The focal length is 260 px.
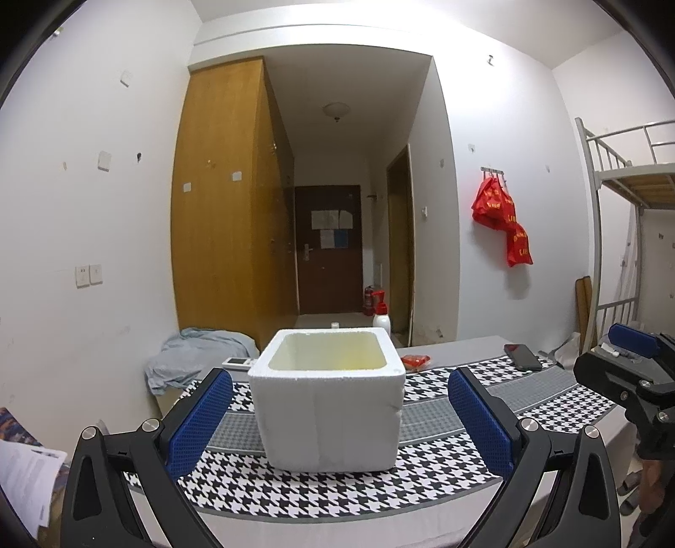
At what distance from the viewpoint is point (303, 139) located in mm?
3118

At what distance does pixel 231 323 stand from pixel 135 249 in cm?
77.4

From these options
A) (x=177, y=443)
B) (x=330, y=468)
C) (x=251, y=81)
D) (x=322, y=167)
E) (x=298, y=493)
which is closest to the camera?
(x=177, y=443)

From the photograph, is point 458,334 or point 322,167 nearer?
point 458,334

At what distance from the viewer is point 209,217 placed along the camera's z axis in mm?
1442

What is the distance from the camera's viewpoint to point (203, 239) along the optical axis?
1.463 metres

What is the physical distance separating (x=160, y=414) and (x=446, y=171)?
2.384 meters

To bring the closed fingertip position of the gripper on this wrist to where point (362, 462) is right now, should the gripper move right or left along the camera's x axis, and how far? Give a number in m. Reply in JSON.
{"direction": "right", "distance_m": 0.031}

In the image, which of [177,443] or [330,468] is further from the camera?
[330,468]

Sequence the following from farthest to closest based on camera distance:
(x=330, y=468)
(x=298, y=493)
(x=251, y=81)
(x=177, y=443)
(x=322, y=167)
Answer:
(x=322, y=167), (x=251, y=81), (x=330, y=468), (x=298, y=493), (x=177, y=443)

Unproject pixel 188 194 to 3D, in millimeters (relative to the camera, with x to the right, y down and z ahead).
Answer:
(-987, -646, 1401)

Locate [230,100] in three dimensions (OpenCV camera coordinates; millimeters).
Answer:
(-750, -1329, 1304)

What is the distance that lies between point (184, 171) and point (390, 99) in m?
2.030

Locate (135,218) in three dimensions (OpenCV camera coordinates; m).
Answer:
(-1.096, -0.402, 1.032)

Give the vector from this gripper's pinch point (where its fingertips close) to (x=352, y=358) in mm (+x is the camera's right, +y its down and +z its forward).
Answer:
(21, 75, 296)

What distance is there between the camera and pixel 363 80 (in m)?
1.730

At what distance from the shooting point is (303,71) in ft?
5.122

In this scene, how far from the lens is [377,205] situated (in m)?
3.585

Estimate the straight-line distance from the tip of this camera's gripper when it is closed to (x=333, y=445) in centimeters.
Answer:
21.8

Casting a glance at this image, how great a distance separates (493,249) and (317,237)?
293.8 cm

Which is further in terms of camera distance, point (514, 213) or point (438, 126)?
point (438, 126)

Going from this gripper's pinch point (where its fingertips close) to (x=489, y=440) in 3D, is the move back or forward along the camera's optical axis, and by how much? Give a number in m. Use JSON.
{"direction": "back", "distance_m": 0.062}

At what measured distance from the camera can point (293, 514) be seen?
0.729ft

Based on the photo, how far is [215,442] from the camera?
343 mm

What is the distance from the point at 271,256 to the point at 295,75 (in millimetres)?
1651

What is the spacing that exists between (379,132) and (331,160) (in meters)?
1.109

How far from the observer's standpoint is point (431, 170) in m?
1.733
